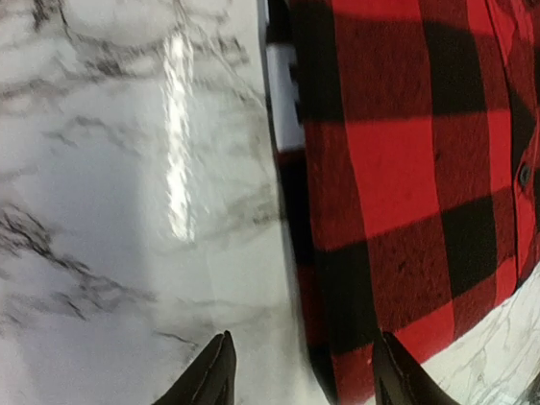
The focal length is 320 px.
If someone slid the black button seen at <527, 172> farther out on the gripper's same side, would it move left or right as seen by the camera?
right

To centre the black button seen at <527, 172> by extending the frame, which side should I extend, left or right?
right

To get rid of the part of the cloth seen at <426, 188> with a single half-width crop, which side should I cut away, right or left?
right

